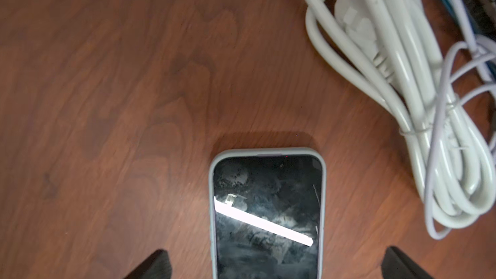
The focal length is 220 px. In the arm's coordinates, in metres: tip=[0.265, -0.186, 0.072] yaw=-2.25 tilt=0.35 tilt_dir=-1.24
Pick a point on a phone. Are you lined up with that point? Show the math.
Phone: pixel (267, 185)
Going straight down, the gripper lands at: (265, 196)
Error right in the picture ≈ 0.001 m
Error up in the picture ≈ 0.007 m
Picture right, in the arm's axes = (cos(yaw), sin(yaw)) = (cos(-2.25), sin(-2.25)) = (-0.628, -0.778)
Picture up, in the arm's axes = (-sin(yaw), cos(yaw)) = (0.778, -0.628)
Move = error right × picture right + error up × picture up = 0.001 × (-0.628, -0.778) + 0.007 × (0.778, -0.628) = (0.005, -0.005) m
New position = tip + move = (0.265, -0.186) + (0.005, -0.005) = (0.270, -0.191) m
Length of the move = √(0.005² + (-0.005)²) = 0.007 m
Lined up (within 0.02 m)? 0.007 < 0.02, so yes
